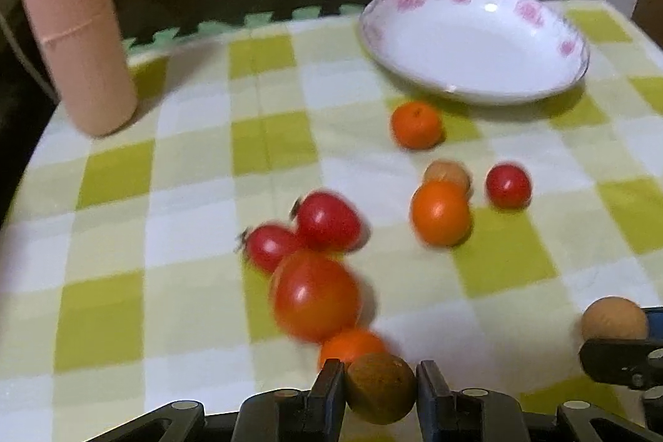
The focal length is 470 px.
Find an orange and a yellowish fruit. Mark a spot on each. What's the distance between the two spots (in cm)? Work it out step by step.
Orange: pixel (438, 210), depth ≈ 24.1 cm
Yellowish fruit: pixel (379, 379), depth ≈ 14.0 cm
Gap across the image ≈ 7.0 cm
Depth gap = 24.1 − 14.0 = 10.1 cm
Distance = √(gap across the image² + depth gap²) = √(7.0² + 10.1²) = 12.3 cm
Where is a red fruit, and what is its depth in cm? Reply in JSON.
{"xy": [508, 185], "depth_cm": 26.2}
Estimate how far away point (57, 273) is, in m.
0.233
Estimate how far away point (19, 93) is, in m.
0.310
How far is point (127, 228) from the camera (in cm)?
25.5
